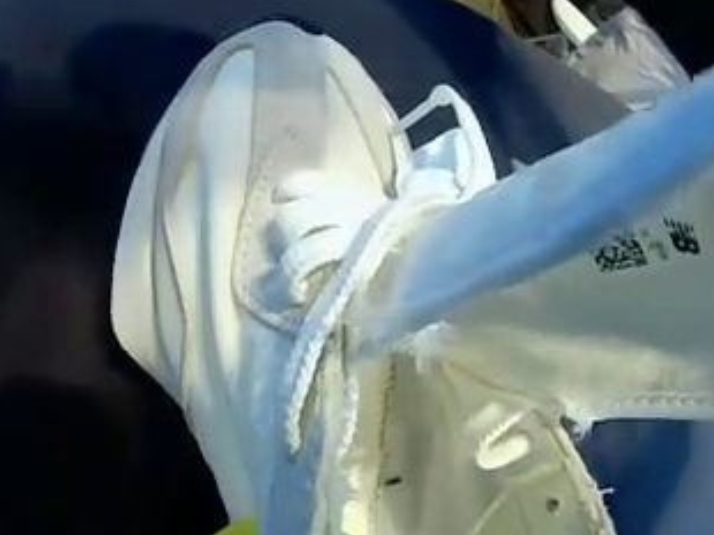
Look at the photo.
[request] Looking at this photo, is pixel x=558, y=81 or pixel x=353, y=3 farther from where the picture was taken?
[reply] pixel x=558, y=81
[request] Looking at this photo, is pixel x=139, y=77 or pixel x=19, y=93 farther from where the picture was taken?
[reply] pixel x=139, y=77
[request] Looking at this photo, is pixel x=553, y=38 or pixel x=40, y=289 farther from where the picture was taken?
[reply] pixel x=553, y=38
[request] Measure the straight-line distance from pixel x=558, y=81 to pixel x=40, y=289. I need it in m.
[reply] 0.482
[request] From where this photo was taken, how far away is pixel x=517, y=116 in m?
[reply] 0.365
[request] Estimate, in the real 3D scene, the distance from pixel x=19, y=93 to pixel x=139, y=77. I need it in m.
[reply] 0.062
